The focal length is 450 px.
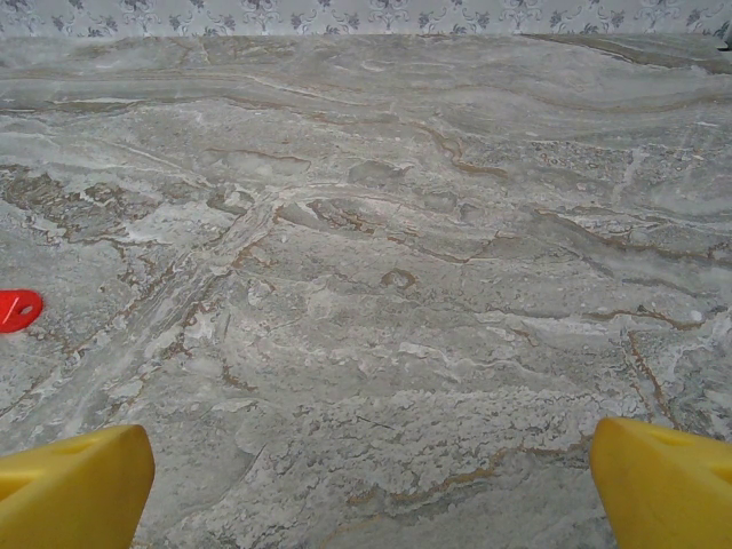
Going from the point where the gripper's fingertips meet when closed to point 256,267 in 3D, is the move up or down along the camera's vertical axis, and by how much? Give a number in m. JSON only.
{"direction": "up", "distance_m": 0.039}

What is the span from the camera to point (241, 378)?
0.173 meters

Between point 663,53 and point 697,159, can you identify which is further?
point 663,53

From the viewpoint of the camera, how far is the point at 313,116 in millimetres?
293

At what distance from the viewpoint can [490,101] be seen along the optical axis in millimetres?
297

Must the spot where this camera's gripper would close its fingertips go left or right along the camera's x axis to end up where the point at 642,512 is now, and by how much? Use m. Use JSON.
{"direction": "right", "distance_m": 0.048}

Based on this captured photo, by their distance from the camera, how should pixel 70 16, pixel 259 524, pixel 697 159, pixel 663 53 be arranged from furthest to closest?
pixel 70 16 > pixel 663 53 > pixel 697 159 > pixel 259 524

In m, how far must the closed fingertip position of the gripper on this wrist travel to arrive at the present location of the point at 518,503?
0.076

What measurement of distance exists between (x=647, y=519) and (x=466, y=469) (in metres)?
0.076

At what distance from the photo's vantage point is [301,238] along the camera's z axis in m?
0.220

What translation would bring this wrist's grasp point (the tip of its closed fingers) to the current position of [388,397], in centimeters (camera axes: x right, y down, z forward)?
(0.7, 1.0, 7.2)

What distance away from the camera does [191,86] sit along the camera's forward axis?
12.83 inches

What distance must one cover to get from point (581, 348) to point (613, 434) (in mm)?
96

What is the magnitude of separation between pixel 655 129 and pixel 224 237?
0.856ft

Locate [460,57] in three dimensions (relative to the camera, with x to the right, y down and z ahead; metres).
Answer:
(0.071, -0.166, 0.339)

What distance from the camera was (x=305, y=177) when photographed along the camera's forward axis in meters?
0.251

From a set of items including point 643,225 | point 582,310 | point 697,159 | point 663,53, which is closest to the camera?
point 582,310

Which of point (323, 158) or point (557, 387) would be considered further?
point (323, 158)

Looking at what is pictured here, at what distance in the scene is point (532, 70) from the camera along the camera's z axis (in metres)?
0.323

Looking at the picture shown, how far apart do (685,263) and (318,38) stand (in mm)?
316

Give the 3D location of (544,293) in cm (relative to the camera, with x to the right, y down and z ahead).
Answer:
(7.7, 0.8, 19.4)

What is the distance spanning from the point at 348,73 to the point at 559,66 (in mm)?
155

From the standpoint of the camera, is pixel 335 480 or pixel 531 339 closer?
pixel 335 480

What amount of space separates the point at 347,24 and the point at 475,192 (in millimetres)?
259

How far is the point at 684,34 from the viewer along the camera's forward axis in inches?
14.36

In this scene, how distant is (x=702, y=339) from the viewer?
0.176 m

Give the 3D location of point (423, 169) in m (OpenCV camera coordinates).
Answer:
(0.032, -0.059, 0.252)
